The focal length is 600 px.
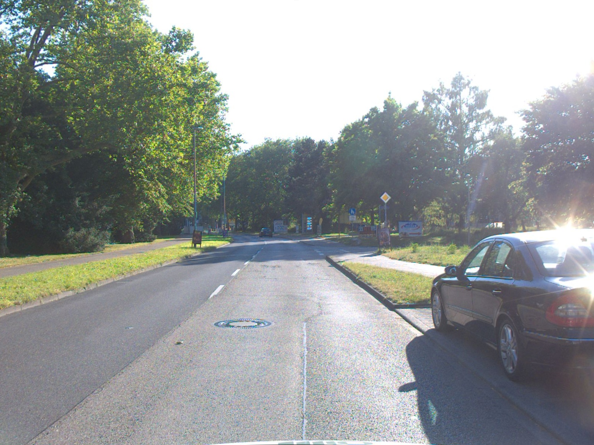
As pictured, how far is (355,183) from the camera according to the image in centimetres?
5937

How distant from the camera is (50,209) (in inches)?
1428

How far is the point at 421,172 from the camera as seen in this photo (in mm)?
53086

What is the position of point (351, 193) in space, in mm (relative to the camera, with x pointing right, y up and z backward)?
(5176, 2631, -56946)

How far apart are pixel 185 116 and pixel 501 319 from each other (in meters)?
28.9

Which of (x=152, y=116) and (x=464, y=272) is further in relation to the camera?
(x=152, y=116)

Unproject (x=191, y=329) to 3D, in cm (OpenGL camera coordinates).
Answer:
(-160, -156, -912)

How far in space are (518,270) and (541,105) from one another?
28.9 metres

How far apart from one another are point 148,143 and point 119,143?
539 cm

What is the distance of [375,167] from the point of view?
5315cm

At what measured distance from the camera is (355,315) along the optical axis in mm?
10618

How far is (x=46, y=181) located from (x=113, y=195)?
8581 millimetres

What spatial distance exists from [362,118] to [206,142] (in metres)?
15.9

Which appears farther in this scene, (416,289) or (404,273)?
(404,273)

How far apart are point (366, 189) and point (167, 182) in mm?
17843

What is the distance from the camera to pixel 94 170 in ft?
157

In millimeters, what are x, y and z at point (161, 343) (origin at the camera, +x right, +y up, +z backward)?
(-1818, -1552, -8040)

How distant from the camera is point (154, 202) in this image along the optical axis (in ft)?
149

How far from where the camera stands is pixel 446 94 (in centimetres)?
7203

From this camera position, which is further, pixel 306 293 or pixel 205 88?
pixel 205 88

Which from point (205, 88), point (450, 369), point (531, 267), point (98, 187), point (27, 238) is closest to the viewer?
point (531, 267)

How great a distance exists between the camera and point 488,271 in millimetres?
7068

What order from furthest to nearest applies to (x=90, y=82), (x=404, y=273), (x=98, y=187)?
(x=98, y=187) > (x=90, y=82) > (x=404, y=273)
